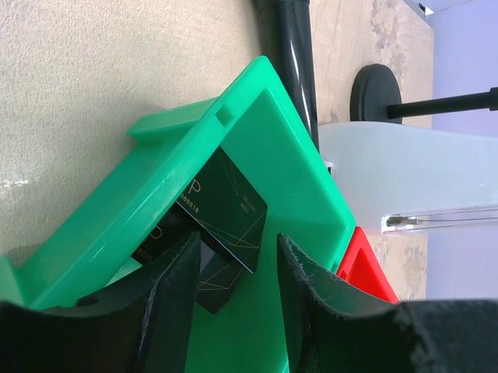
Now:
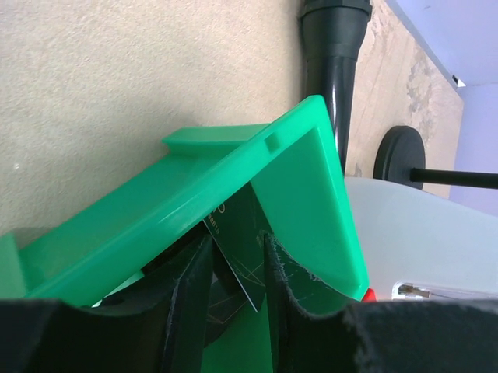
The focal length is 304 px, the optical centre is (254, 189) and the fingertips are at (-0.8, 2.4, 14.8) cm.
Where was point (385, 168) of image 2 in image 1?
[360, 110]
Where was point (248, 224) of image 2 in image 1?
[230, 195]
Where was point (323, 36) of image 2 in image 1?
out of view
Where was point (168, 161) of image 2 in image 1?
[137, 152]
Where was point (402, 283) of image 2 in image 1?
[390, 215]
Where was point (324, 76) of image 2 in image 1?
[279, 25]
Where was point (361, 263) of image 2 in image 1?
[342, 204]
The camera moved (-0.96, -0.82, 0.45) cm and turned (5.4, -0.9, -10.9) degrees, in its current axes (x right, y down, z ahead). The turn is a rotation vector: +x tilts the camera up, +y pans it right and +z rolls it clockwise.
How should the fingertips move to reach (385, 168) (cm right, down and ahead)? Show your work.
Match in image 1: (360, 110)
Lens distortion: small
Without the rotation = (360, 110) rotated by (-5.4, 0.9, 10.9) degrees = (374, 161)
Disparity in x = 374 - 385 = -11 px
Pixels from centre = 374 - 254 = 120 px
Depth = (focal length * move right - pixels from centre * move ahead) / disparity = (304 * (-0.96) - 120 * 0.45) / (-11) = (-291.84 - 54) / (-11) = -345.84 / (-11) = 31.4 cm
Right of the camera = (x - centre x) * depth / focal length = (385 - 254) * 31.4 / 304 = 13.5 cm
Down from the camera = (y - centre y) * depth / focal length = (168 - 189) * 31.4 / 304 = -2.2 cm
From the fingertips = (right, down, depth) - fingertips = (13.5, -2.2, 31.4) - (-0.8, 2.4, 14.8) = (14.3, -4.6, 16.6) cm
Between the fingers? no
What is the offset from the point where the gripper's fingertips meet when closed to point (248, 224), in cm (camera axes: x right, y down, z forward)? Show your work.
Match in image 1: (230, 195)
Lens distortion: small
Without the rotation = (230, 195) rotated by (-5.4, 0.9, 10.9) degrees = (231, 219)
Disparity in x = 231 - 248 = -17 px
Pixels from centre = 231 - 254 = -23 px
Depth = (focal length * move right - pixels from centre * move ahead) / disparity = (304 * (-0.96) - (-23) * 0.45) / (-17) = (-291.84 - (-10.35)) / (-17) = -281.49 / (-17) = 16.6 cm
Right of the camera = (x - centre x) * depth / focal length = (248 - 254) * 16.6 / 304 = -0.3 cm
Down from the camera = (y - centre y) * depth / focal length = (224 - 189) * 16.6 / 304 = 1.9 cm
From the fingertips = (right, down, depth) - fingertips = (-0.3, 1.9, 16.6) - (-0.8, 2.4, 14.8) = (0.5, -0.5, 1.8) cm
Between the fingers? no
